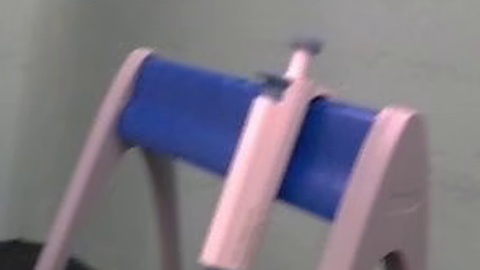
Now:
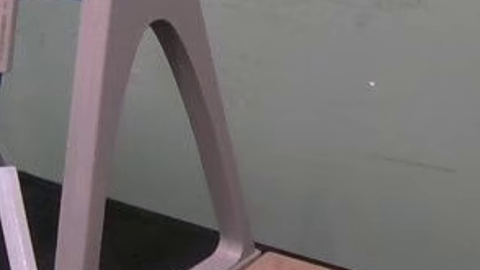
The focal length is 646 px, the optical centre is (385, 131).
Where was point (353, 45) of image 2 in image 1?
out of view
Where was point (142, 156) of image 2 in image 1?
out of view
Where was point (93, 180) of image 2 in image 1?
out of view
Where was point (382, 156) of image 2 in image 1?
out of view
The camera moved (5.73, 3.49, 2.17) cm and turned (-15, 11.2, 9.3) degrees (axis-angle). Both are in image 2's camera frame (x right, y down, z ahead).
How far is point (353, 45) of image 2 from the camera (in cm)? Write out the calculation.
Match in image 1: out of view, so can't triangulate
Depth ~ 72.6 cm
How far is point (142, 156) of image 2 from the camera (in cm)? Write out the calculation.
Match in image 1: out of view, so can't triangulate
Depth ~ 92.1 cm
